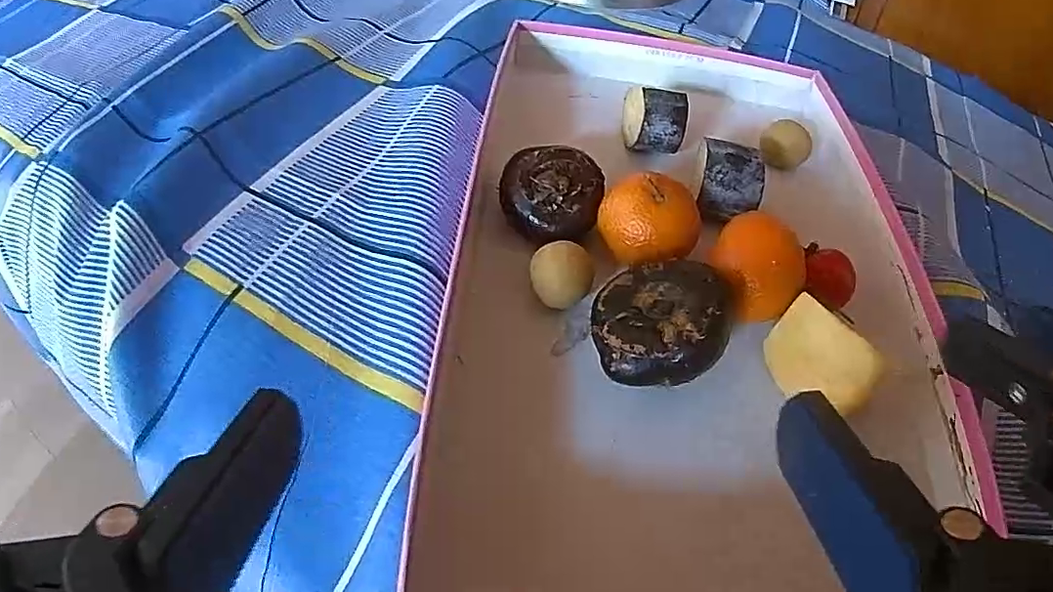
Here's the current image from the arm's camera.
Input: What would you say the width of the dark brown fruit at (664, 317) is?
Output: 1.8 in
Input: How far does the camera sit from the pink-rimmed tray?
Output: 6.5 in
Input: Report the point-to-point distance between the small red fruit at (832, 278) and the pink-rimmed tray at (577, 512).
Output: 5.4 in
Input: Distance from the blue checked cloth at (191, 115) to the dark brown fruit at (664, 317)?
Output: 9.5 in
